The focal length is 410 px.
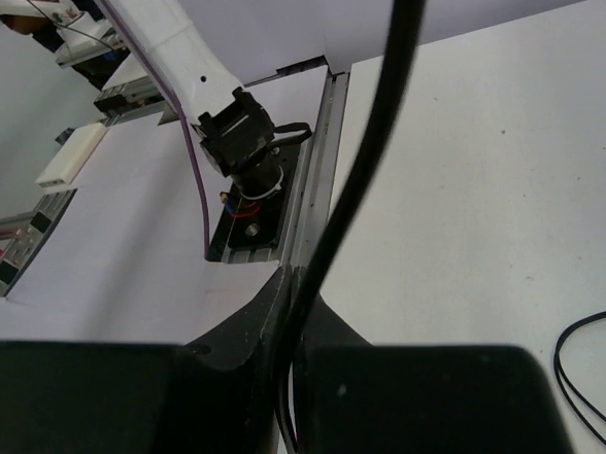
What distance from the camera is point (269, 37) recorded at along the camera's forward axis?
0.727m

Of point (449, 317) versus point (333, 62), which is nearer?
point (449, 317)

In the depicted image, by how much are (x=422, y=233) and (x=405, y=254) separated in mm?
31

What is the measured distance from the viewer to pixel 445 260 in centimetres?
39.4

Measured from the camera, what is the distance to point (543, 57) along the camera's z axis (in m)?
0.528

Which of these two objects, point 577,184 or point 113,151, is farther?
point 113,151

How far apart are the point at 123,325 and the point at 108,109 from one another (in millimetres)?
690

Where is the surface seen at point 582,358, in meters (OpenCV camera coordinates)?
(0.211, 0.099, 0.296)

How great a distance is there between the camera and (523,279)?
0.352m

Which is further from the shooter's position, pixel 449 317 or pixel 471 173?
pixel 471 173

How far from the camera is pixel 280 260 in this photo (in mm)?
478

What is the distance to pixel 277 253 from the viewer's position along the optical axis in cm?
48.9

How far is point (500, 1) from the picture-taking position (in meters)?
0.620

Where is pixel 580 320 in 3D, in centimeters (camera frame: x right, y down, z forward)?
(21.9, 7.4, 31.1)

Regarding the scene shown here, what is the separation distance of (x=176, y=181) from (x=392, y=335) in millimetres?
466

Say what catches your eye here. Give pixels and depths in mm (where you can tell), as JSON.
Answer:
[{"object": "metal rail", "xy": [325, 153], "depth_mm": 584}, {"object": "cable", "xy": [363, 168]}]

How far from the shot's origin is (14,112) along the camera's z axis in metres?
2.093

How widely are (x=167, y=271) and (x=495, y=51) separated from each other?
1.827 feet
